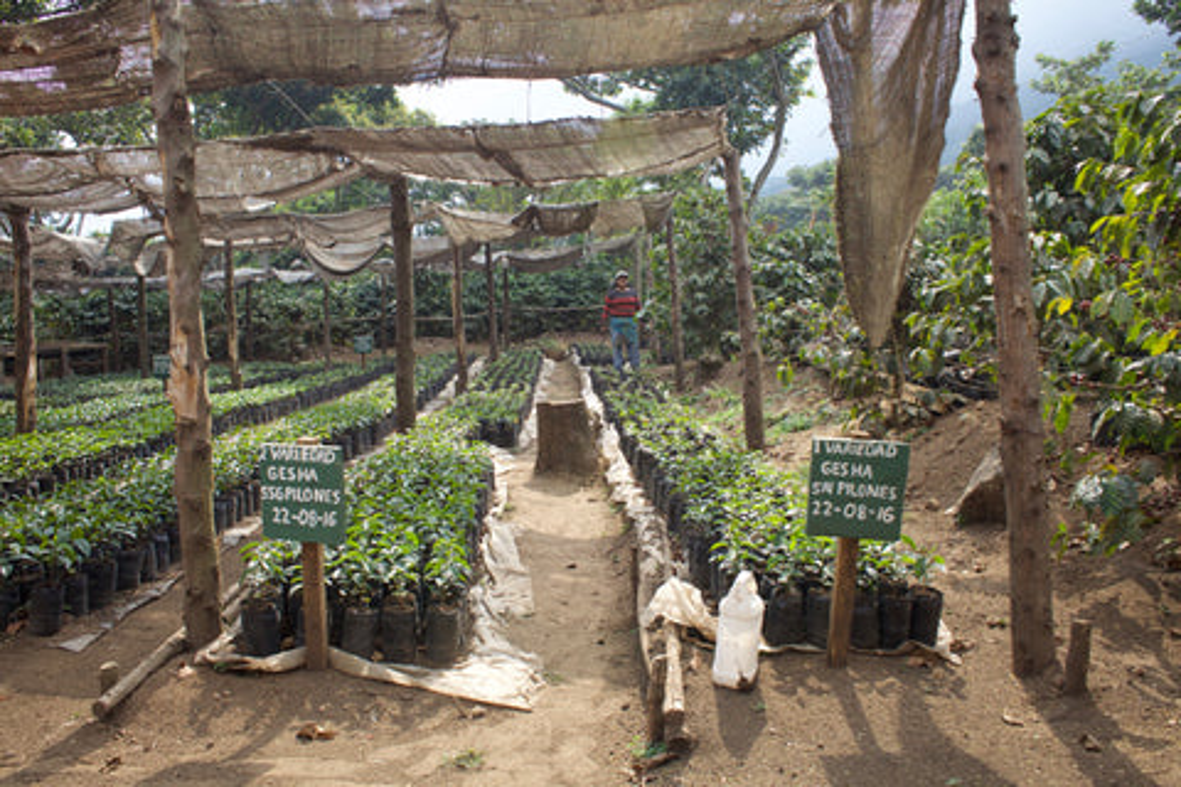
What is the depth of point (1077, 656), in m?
3.092
